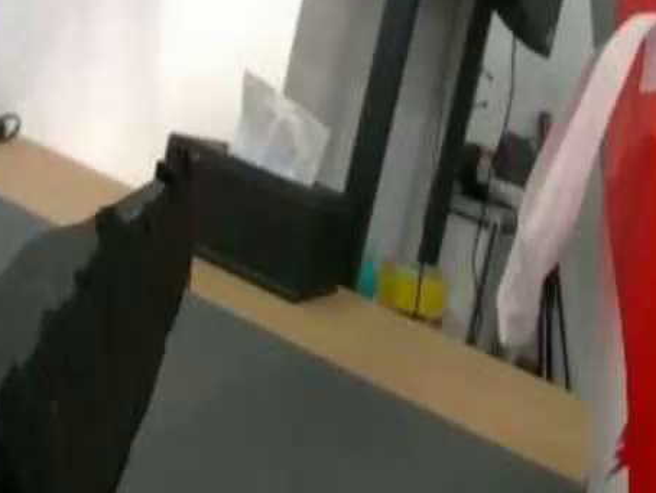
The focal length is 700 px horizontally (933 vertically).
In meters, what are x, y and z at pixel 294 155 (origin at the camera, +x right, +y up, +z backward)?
(-0.035, 0.081, -0.830)

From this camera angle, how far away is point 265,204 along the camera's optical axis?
0.801 meters

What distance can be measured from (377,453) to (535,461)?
14.0 centimetres

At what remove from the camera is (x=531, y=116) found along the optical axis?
9.206 ft

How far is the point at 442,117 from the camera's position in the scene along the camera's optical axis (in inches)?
59.22

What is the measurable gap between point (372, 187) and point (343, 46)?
17.8 cm

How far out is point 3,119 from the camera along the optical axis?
3.627 feet

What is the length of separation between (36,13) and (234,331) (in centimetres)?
75.7

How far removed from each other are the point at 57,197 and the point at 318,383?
0.493 m

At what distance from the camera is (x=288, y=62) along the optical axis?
3.311 feet

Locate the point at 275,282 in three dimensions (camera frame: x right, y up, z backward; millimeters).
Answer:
(-53, -28, -805)

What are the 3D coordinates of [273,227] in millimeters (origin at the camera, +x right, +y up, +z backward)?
(-55, 17, -796)

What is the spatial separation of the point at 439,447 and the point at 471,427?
0.360 feet

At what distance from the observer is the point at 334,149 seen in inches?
47.06

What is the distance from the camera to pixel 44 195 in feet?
3.012

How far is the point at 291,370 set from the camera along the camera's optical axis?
0.573m

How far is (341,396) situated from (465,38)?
110.2 cm

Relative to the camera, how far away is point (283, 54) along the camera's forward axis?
1008 millimetres
